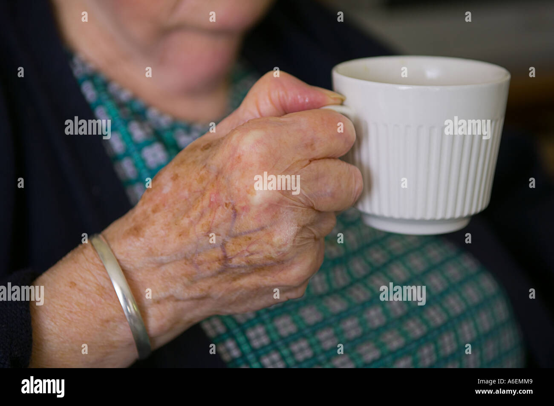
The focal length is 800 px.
**Question:** Width of the white ceramic mug at pixel (423,137) please. (in inches)
**Answer:** 3

**Question:** Tell me how far it is between the white ceramic mug at pixel (423,137) and the silver bangle bracelet at pixel (123,295). (in inches)
**Answer:** 6

**Question:** Estimate depth: the white ceramic mug at pixel (423,137). (in inches)
**Answer:** 14

